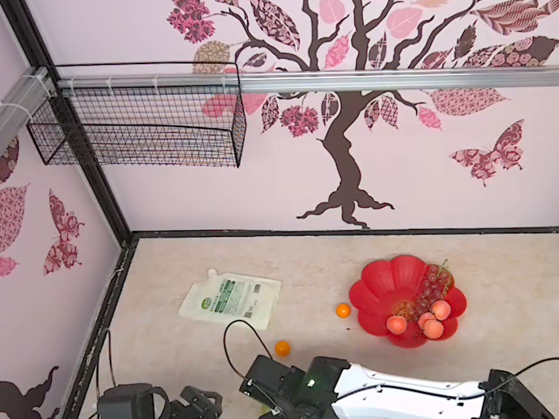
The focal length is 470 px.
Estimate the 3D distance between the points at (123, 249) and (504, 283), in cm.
98.0
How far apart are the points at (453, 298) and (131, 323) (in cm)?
72.4
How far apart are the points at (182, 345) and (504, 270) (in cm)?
77.9
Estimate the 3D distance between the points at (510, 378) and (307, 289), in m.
0.66
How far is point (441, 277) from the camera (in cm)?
106.1
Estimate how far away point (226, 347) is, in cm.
66.3
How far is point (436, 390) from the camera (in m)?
0.54
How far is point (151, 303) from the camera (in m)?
1.10
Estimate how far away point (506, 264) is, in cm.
117.5
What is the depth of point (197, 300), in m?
1.09
